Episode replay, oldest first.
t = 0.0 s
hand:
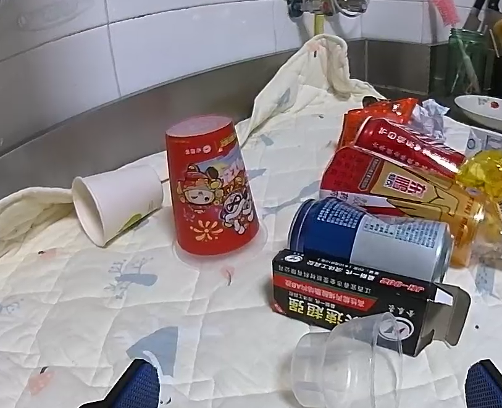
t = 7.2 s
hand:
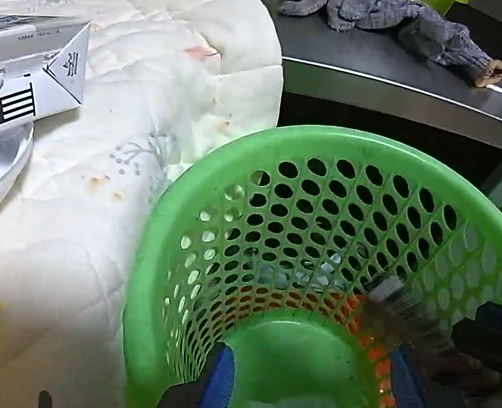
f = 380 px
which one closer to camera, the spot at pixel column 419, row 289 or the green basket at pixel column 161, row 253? green basket at pixel column 161, row 253
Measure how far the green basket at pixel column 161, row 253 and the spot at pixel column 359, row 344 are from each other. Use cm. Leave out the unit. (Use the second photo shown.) 30.1
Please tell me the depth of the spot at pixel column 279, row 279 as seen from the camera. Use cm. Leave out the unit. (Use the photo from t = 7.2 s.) 37.0
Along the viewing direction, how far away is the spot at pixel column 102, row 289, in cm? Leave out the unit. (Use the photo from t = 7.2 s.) 13.4
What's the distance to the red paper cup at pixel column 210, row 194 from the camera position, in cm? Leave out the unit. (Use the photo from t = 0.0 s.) 30.1
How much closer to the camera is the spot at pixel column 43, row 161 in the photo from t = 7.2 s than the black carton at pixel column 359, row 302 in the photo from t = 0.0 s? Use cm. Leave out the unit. 6.9
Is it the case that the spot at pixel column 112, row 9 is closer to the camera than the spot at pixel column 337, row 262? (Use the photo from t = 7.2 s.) yes
